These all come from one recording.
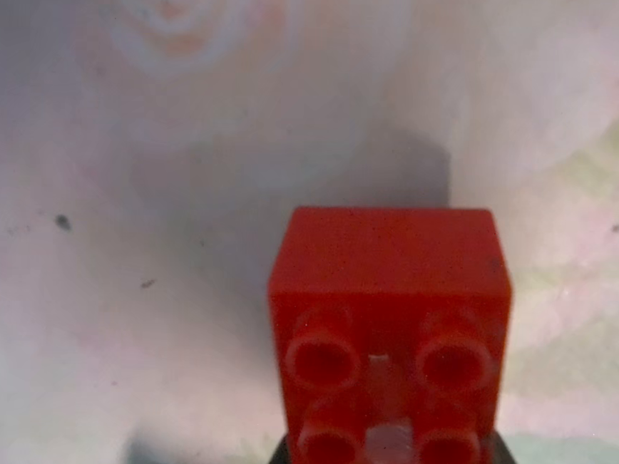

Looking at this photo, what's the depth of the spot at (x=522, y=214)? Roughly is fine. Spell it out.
eight centimetres
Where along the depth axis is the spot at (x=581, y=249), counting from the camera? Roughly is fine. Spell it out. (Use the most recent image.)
nine centimetres
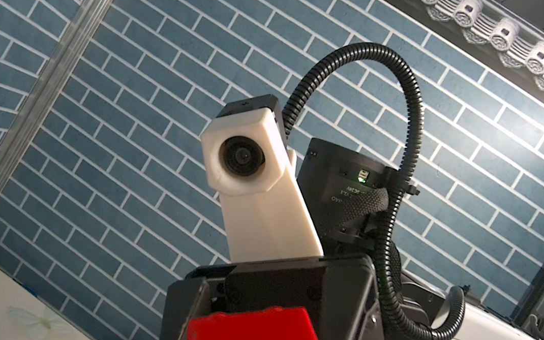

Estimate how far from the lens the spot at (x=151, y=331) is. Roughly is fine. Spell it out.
sixty-seven centimetres
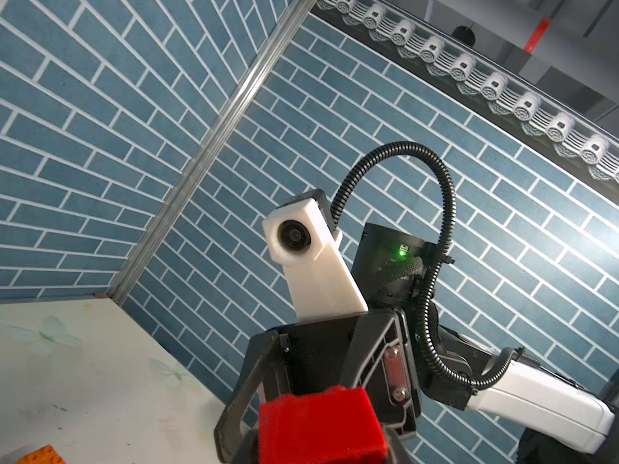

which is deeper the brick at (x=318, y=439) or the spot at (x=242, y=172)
the spot at (x=242, y=172)
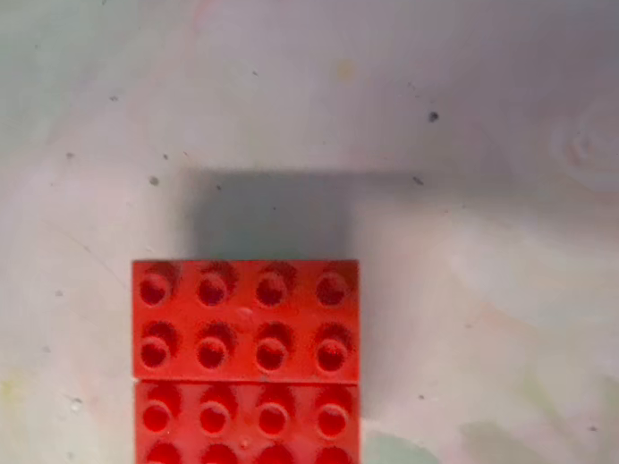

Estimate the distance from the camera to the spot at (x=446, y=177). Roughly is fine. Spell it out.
twenty centimetres
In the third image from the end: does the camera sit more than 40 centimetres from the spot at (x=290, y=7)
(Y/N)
Y
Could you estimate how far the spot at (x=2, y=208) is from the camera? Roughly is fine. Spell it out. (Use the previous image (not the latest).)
forty-eight centimetres
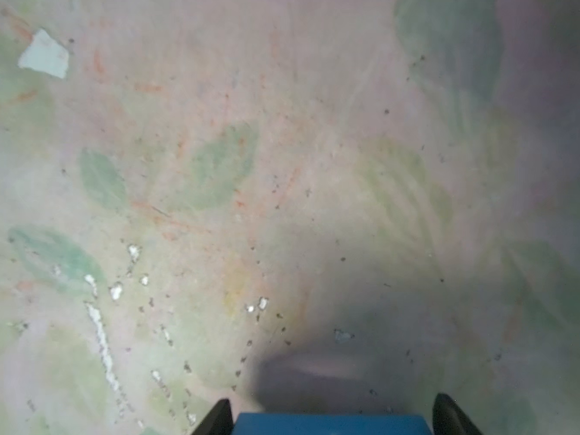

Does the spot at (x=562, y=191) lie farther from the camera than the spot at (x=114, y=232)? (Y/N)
N
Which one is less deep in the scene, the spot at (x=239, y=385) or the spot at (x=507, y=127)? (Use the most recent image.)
the spot at (x=507, y=127)
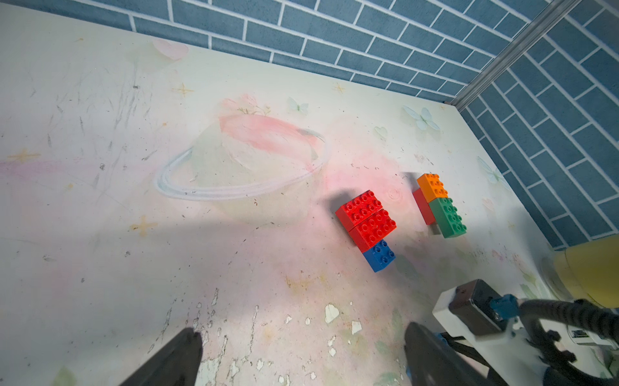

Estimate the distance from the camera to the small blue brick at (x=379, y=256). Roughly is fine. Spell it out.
twenty-nine centimetres
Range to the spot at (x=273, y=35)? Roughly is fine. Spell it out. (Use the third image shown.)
seventy-seven centimetres
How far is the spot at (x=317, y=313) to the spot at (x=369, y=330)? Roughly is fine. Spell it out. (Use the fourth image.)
four centimetres
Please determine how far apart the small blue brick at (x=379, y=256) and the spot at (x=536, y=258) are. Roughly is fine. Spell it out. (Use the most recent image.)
forty-four centimetres
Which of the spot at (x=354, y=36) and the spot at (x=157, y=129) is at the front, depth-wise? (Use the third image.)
the spot at (x=157, y=129)
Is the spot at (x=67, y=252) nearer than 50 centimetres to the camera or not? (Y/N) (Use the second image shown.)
N
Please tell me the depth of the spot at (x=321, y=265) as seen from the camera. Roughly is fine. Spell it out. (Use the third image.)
seventeen centimetres
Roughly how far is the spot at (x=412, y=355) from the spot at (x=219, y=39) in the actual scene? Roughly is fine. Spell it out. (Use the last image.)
fifty-two centimetres
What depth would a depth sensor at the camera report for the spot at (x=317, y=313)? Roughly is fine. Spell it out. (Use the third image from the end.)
seventeen centimetres
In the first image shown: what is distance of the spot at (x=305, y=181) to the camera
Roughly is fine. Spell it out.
nine centimetres
